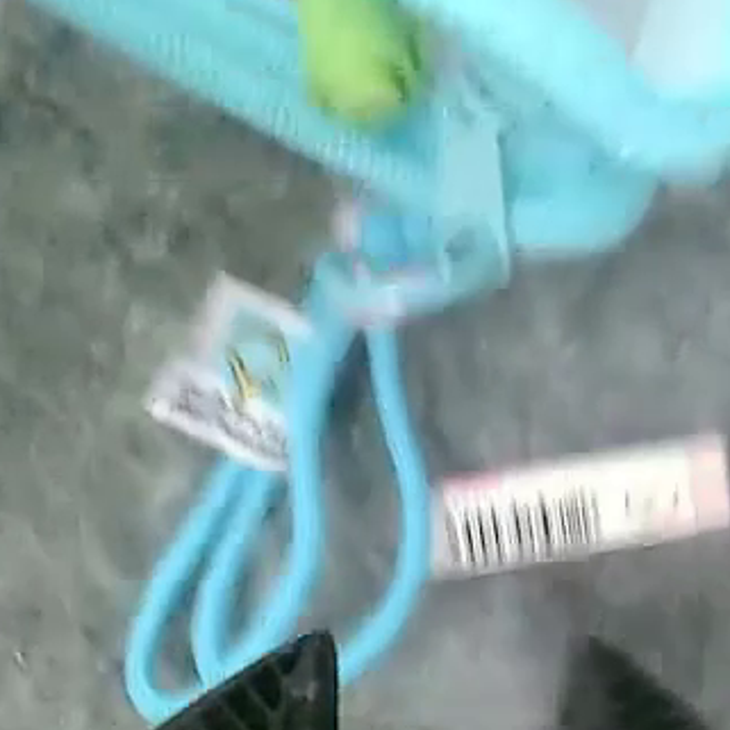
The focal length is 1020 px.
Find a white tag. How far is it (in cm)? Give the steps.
Pixel: (585, 505)
Edges: (434, 532), (727, 480)
Size in pixels = sqrt((727 - 434)^2 + (532 - 480)^2) = 298 px
Physical size ≈ 5.6 cm
Distance = focal length * physical size / size in pixels = 1020 * 5.6 / 298 = 19.2 cm
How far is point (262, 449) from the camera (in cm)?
19.3
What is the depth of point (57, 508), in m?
0.192
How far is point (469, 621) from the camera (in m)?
0.199
